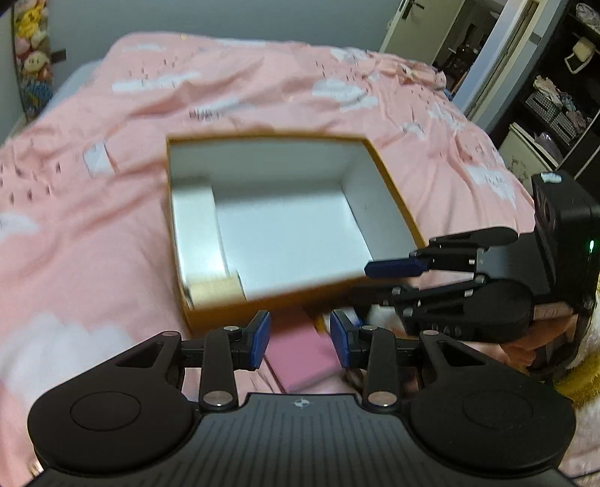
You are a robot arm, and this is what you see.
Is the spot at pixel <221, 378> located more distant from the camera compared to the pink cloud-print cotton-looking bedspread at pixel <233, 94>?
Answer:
no
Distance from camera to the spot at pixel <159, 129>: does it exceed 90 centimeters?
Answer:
no
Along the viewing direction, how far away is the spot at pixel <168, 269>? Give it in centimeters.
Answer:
Approximately 26.0 centimeters.
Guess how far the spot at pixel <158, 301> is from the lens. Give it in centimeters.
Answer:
About 23.7 centimeters from the camera.
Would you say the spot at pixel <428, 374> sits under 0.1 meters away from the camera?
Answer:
yes
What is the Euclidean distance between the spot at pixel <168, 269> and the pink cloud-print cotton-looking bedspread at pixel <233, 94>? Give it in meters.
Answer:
My estimate is 0.405 meters.
